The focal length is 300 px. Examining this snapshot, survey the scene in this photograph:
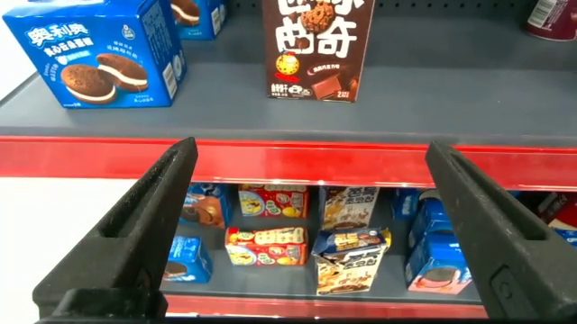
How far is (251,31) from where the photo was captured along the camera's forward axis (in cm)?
41.2

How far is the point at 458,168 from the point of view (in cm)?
10.8

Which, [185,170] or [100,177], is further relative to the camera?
[100,177]

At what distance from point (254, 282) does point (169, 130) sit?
1.293 ft

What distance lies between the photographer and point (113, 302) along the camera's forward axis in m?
0.06

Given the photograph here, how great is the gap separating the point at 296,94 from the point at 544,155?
8.84 inches

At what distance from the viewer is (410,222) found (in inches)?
25.44

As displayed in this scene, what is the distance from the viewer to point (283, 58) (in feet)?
0.87

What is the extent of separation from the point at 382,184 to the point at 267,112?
0.410ft

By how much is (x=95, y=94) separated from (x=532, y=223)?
0.33 metres

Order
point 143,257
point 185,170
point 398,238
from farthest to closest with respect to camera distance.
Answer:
point 398,238, point 185,170, point 143,257

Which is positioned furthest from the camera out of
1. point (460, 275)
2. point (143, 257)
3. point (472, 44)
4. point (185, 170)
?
point (460, 275)

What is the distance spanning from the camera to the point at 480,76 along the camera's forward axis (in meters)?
0.32

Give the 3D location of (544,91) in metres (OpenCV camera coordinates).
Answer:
(0.263, -0.078, 0.303)

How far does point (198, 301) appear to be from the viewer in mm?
549

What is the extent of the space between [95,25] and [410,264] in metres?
0.58

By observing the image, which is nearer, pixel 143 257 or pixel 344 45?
pixel 143 257

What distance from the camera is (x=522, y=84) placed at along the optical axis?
1.023ft

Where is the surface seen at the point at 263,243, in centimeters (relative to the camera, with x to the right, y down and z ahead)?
(-4.7, 13.8, 52.8)

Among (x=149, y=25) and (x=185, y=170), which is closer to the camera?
(x=185, y=170)

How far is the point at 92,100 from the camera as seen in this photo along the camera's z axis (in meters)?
0.28

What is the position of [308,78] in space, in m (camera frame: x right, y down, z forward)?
(0.018, -0.083, 0.278)

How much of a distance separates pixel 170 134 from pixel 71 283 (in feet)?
0.69
